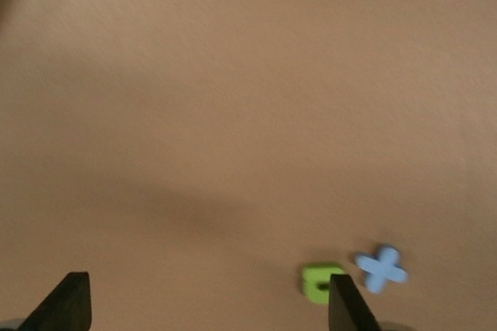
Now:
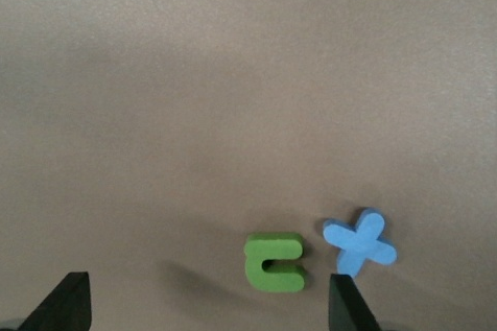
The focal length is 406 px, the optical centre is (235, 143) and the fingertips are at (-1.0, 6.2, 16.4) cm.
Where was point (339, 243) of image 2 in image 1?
[368, 269]
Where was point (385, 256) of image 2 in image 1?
[400, 277]
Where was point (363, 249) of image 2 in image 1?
[384, 272]
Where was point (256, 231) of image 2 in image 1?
[308, 262]
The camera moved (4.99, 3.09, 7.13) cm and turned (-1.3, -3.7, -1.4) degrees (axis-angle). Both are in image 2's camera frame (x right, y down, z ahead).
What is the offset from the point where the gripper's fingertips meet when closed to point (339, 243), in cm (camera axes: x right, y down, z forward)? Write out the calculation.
Match in image 1: (368, 269)
Lens distortion: small
Without the rotation = (368, 269) rotated by (1.3, 3.7, 1.4) degrees = (394, 265)
Shift in x = 394 - 339 = 55 px
Pixels from centre = 394 - 235 = 159 px
Depth = (focal length * move right - pixels from centre * move ahead) / shift = (406 * 4.99 - 159 * 7.13) / 55 = (2025.94 - 1133.67) / 55 = 892.27 / 55 = 16.2 cm
Right of the camera = (x - centre x) * depth / focal length = (339 - 235) * 16.2 / 406 = 4.1 cm
Down from the camera = (y - centre y) * depth / focal length = (243 - 143) * 16.2 / 406 = 4.0 cm
Offset = (right, down, depth) - fingertips = (4.1, 4.0, 16.2) - (-1.0, 6.2, 16.4) = (5.1, -2.2, -0.2) cm
Between the fingers? no
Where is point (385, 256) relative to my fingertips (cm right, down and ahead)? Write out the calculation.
Match in image 1: (400, 277)
Lens distortion: small
Without the rotation = (400, 277) rotated by (1.3, 3.7, 1.4) degrees = (427, 275)
Shift in x = 427 - 385 = 42 px
Pixels from centre = 427 - 235 = 192 px
Depth = (focal length * move right - pixels from centre * move ahead) / shift = (406 * 4.99 - 192 * 7.13) / 42 = (2025.94 - 1368.96) / 42 = 656.98 / 42 = 15.6 cm
Right of the camera = (x - centre x) * depth / focal length = (385 - 235) * 15.6 / 406 = 5.8 cm
Down from the camera = (y - centre y) * depth / focal length = (256 - 143) * 15.6 / 406 = 4.3 cm
Offset = (right, down, depth) - fingertips = (5.8, 4.3, 15.6) - (-1.0, 6.2, 16.4) = (6.8, -1.9, -0.8) cm
Between the fingers? no
